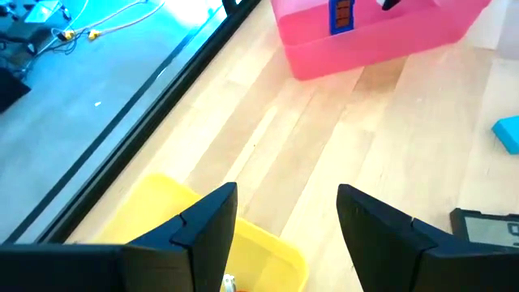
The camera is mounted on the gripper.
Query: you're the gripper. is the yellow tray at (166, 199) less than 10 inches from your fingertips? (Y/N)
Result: Y
